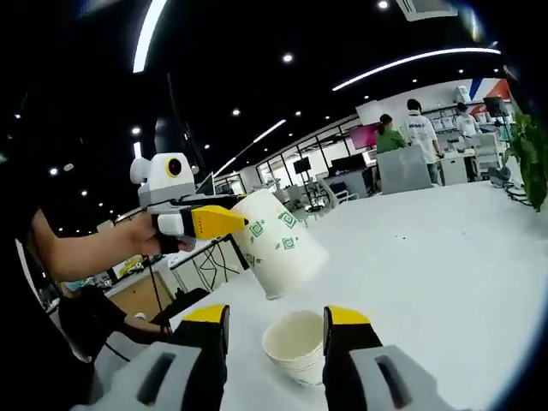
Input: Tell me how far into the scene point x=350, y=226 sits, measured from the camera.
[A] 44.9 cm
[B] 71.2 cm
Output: [B] 71.2 cm
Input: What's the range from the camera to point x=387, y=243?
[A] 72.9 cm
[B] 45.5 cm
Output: [B] 45.5 cm
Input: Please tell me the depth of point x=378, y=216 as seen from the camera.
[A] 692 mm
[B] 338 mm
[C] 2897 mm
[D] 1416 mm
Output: [A] 692 mm
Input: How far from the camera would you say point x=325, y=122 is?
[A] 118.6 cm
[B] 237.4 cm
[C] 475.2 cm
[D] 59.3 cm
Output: [C] 475.2 cm
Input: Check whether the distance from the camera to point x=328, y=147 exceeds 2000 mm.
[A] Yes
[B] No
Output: [A] Yes
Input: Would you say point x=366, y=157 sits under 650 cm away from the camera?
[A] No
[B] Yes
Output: [B] Yes
